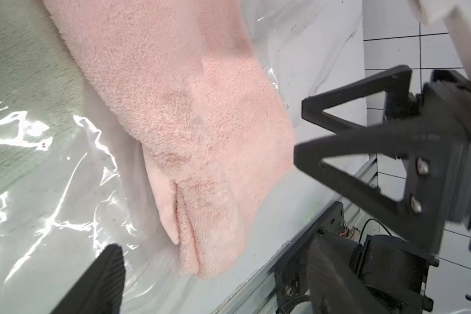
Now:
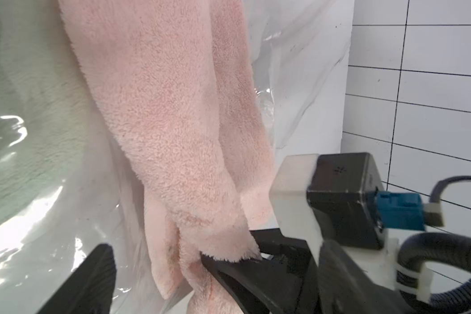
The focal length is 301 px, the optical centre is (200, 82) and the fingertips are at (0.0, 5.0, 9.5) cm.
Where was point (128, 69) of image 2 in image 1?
[101, 34]
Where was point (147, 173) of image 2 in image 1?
[129, 122]
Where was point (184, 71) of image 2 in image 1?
[157, 34]
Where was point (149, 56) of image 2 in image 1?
[120, 22]
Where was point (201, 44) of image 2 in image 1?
[175, 10]
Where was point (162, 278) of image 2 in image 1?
[171, 226]
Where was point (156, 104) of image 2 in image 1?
[129, 62]
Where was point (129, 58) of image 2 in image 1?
[101, 25]
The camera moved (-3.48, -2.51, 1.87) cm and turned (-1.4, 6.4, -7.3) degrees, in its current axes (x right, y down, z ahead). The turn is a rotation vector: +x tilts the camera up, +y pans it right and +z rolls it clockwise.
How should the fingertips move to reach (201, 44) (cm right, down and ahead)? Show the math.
In image 1: (175, 10)
Lens distortion: small
Without the rotation = (175, 10) rotated by (1.4, -6.4, 7.3) degrees = (151, -4)
Shift in x = 151 - 201 = -50 px
Pixels from centre = 151 - 200 = -49 px
Depth = (focal length × move right - pixels from centre × move ahead) / shift = (301 × (-3.48) - (-49) × 1.87) / (-50) = (-1047.48 - (-91.63)) / (-50) = -955.85 / (-50) = 19.1 cm
Right of the camera = (x - centre x) × depth / focal length = (201 - 200) × 19.1 / 301 = 0.1 cm
Down from the camera = (y - centre y) × depth / focal length = (44 - 82) × 19.1 / 301 = -2.4 cm
From the fingertips = (right, down, depth) - fingertips = (0.1, -2.4, 19.1) - (0.0, 5.0, 9.5) = (0.1, -7.4, 9.6) cm
Between the fingers? no
